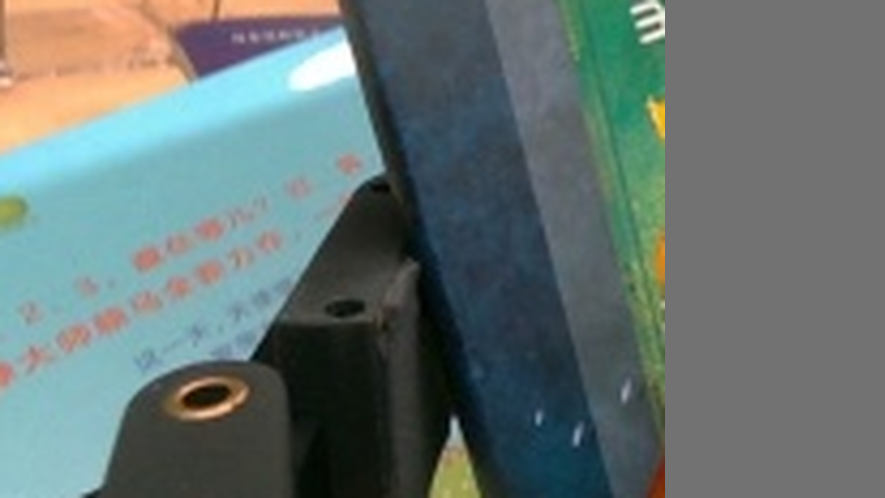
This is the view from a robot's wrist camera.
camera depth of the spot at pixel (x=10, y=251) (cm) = 24.0
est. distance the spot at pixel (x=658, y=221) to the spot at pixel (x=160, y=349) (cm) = 15.2
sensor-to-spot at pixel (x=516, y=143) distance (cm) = 7.6
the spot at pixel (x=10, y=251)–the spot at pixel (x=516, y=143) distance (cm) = 18.5
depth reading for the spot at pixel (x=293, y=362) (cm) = 7.2
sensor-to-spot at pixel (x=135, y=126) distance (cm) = 26.8
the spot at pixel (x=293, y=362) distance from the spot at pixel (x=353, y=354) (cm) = 0.5
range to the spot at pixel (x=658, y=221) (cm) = 8.2
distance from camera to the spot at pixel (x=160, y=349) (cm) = 21.8
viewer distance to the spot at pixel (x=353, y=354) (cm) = 7.1
